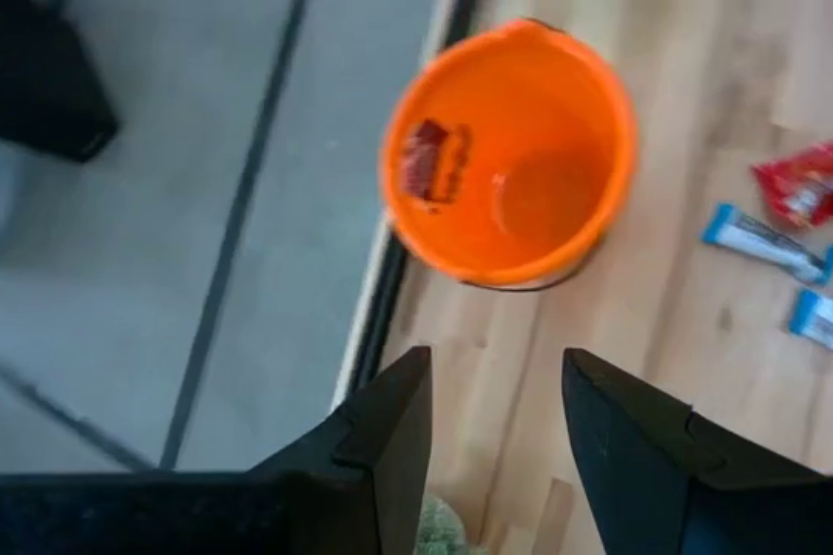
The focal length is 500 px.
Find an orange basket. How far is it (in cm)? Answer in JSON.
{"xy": [515, 114], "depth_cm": 39.8}
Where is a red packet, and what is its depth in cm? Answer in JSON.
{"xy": [830, 182], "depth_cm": 34.9}
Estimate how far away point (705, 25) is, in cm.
40.3
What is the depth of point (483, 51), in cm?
33.3
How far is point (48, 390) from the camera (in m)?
1.97
